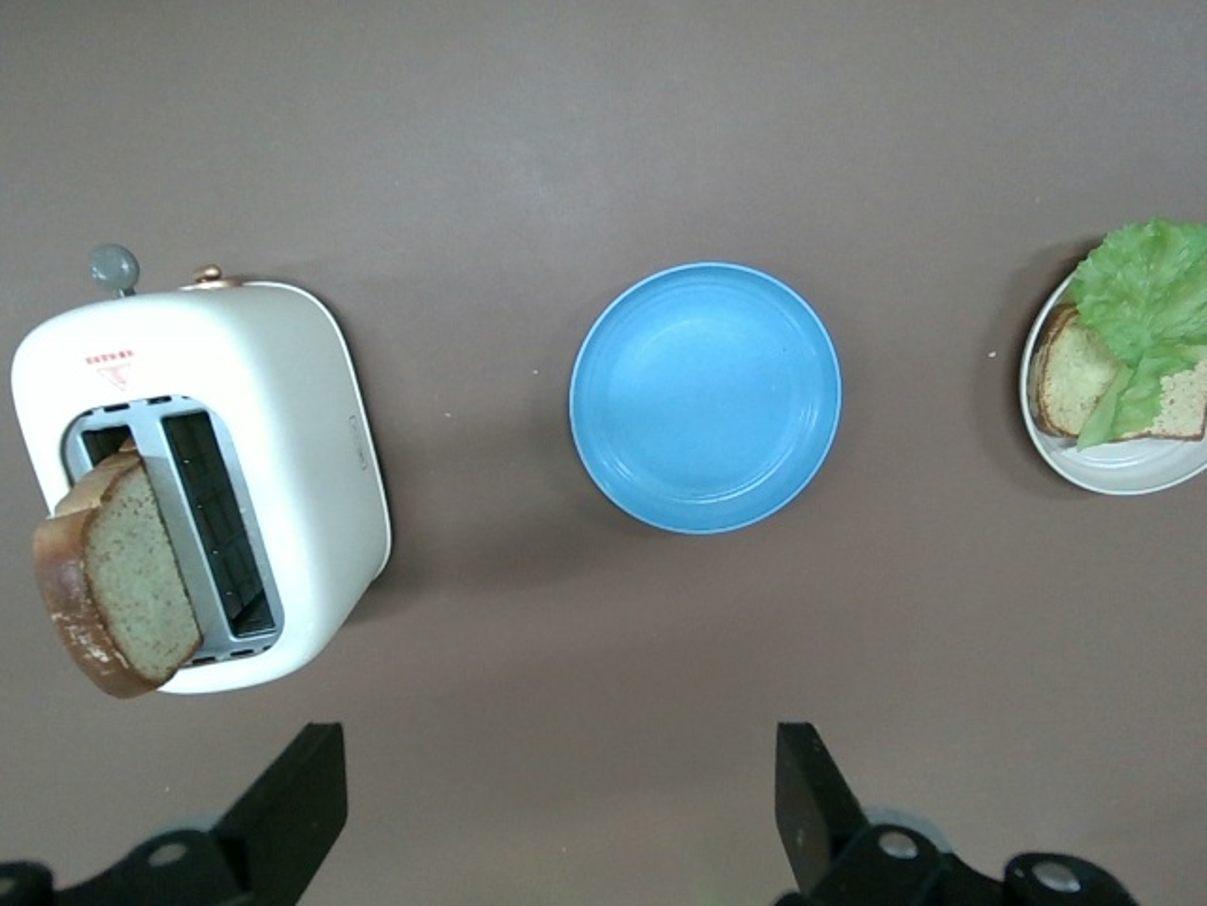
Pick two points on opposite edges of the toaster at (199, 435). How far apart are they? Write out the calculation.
Physical size ~ 21.5 cm
Edges: (152, 294), (279, 676)
Apparent size = sqrt((279 - 152)**2 + (676 - 294)**2) = 403 px
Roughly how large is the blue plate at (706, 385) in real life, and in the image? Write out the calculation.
Physical size ~ 19.9 cm
Edges: (705, 263), (705, 533)
Apparent size = 533 - 263 = 270 px
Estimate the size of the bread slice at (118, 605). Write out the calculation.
Physical size ~ 10.4 cm
Edges: (77, 484), (147, 689)
Apparent size = sqrt((147 - 77)**2 + (689 - 484)**2) = 217 px
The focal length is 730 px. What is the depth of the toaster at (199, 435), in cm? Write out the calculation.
Distance from the camera = focal length * physical size / apparent size = 730 * 21.5 / 403 = 38.9 cm
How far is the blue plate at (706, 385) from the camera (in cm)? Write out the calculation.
Distance from the camera = focal length * physical size / apparent size = 730 * 19.9 / 270 = 53.8 cm
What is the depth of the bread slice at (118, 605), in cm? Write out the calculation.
Distance from the camera = focal length * physical size / apparent size = 730 * 10.4 / 217 = 35.0 cm
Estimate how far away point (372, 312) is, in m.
0.522
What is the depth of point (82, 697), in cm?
58.3
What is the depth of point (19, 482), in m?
0.537
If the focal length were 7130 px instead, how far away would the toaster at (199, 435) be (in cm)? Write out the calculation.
Distance from the camera = focal length * physical size / apparent size = 7130 * 21.5 / 403 = 380.4 cm
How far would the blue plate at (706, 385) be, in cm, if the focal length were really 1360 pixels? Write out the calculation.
Distance from the camera = focal length * physical size / apparent size = 1360 * 19.9 / 270 = 100.2 cm
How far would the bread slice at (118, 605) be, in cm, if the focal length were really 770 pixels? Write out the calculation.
Distance from the camera = focal length * physical size / apparent size = 770 * 10.4 / 217 = 36.9 cm
